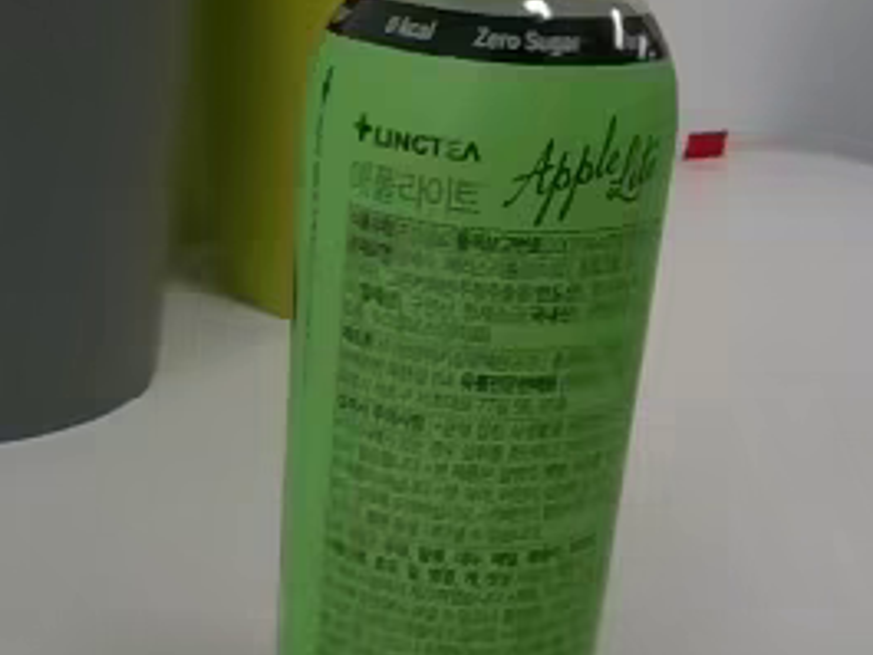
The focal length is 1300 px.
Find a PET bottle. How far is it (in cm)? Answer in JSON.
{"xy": [472, 334], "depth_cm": 20.2}
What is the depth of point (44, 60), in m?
0.39
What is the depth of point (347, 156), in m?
0.20
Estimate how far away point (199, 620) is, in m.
0.34
